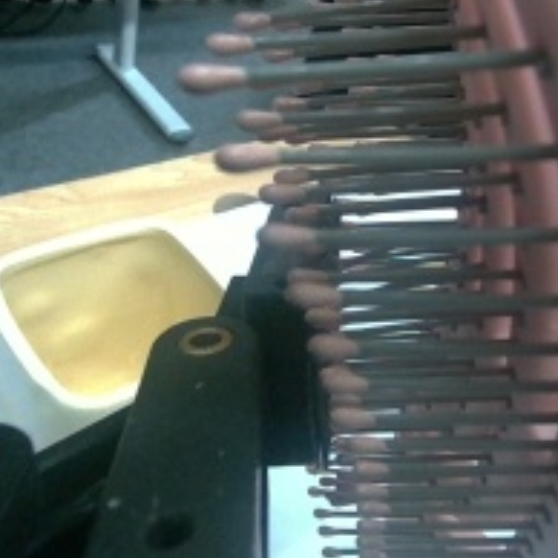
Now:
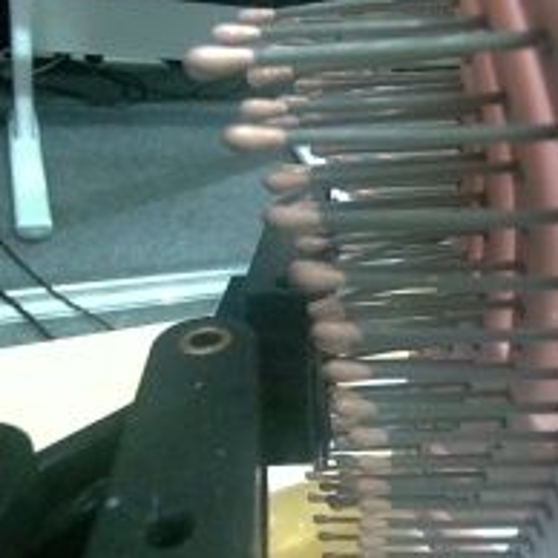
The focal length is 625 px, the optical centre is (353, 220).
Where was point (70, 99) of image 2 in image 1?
out of view
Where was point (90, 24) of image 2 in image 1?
out of view
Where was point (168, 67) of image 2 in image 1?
out of view
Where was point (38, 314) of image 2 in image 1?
out of view
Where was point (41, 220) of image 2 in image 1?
out of view
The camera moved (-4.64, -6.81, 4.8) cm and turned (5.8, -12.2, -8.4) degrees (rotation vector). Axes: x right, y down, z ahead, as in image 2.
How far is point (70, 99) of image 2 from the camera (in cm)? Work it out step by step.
Match in image 1: out of view, so can't triangulate
Depth ≈ 173.8 cm
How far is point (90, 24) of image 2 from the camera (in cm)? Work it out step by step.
Match in image 1: out of view, so can't triangulate
Depth ≈ 146.4 cm
